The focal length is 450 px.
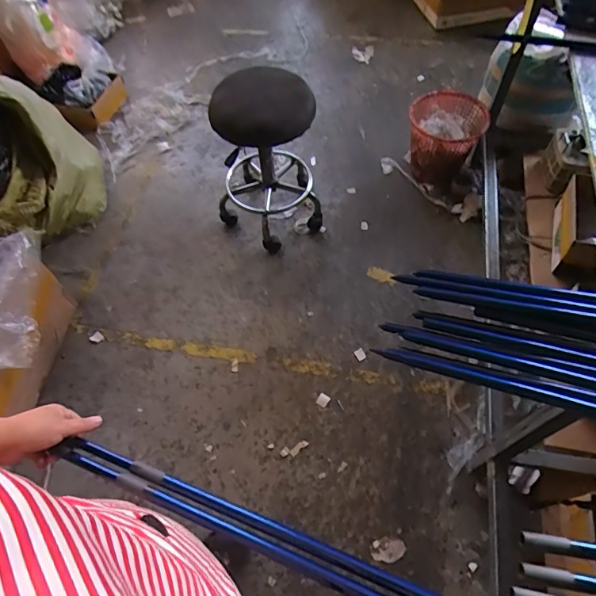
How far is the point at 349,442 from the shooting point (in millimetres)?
1237

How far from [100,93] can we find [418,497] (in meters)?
1.68

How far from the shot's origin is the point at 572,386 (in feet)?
1.78

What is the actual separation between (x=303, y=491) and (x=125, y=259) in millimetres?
926

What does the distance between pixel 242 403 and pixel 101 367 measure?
478 millimetres

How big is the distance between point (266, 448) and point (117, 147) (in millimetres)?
1237

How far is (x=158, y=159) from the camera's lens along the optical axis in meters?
1.71

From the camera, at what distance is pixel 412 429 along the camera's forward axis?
4.147 ft

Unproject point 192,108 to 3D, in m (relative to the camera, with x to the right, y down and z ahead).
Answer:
(-0.436, -0.783, 1.843)

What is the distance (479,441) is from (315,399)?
0.46 metres

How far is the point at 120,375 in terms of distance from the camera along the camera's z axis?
139.7cm

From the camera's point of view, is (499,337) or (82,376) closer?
(499,337)

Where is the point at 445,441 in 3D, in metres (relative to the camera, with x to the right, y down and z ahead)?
(0.408, 0.399, 1.240)

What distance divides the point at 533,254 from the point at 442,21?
4.848ft

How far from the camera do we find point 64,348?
139.4 centimetres

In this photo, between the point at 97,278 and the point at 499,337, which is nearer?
the point at 499,337

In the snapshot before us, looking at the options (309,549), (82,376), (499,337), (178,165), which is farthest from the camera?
(178,165)

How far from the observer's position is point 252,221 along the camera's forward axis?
5.150 ft

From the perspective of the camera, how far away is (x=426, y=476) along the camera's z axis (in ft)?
3.90

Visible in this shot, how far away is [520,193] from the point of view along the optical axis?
155.5 centimetres

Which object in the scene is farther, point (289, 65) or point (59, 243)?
point (289, 65)

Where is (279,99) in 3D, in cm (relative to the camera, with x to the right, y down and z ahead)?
(-5.0, -53.2, 119.7)

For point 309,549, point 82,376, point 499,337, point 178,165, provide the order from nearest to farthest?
point 309,549 → point 499,337 → point 82,376 → point 178,165
